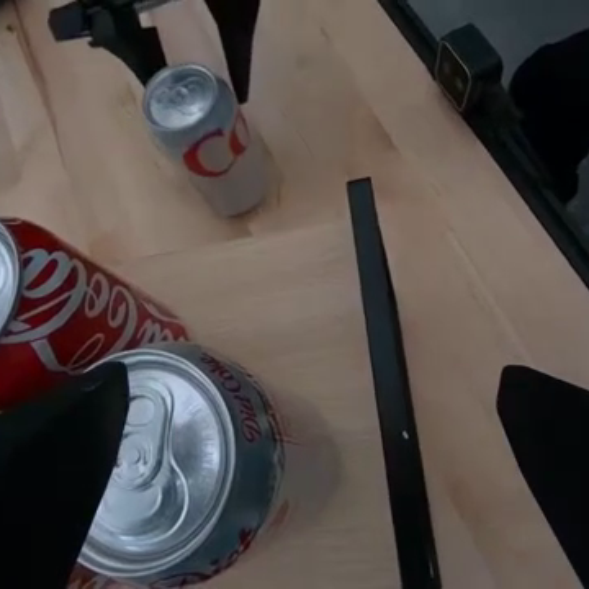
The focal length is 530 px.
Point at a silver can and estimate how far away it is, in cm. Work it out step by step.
Location: (203, 133)
Edges: (172, 158), (244, 119)
Size in pixels = √((244 − 172)² + (158 − 119)²) = 82 px
Actual size ≈ 5.1 cm
Distance = focal length × actual size / size in pixels = 530 × 5.1 / 82 = 33.0 cm
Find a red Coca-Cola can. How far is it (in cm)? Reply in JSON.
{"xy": [2, 311], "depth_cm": 15.2}
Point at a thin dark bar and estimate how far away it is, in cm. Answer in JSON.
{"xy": [403, 460], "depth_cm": 19.6}
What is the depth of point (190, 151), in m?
0.320
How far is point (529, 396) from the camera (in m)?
0.096
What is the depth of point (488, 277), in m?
0.383
